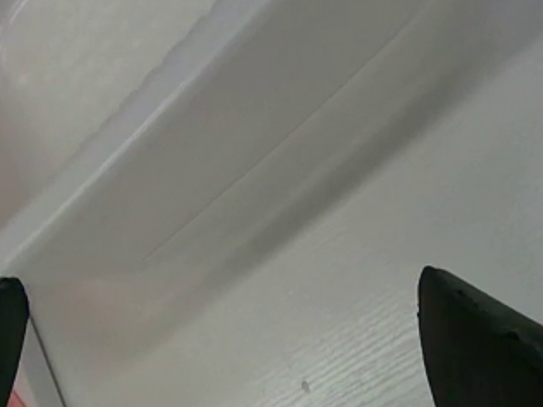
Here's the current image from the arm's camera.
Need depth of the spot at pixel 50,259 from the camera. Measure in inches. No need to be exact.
11 in from the camera.
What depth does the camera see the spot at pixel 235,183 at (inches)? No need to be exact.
It's 15 in away.
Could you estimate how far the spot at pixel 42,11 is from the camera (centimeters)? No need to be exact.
About 45 cm from the camera.
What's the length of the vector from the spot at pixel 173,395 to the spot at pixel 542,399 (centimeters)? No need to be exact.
roughly 31 cm
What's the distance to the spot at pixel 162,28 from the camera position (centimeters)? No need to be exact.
Somewhere near 40 cm.
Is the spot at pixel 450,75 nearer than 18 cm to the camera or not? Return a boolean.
false
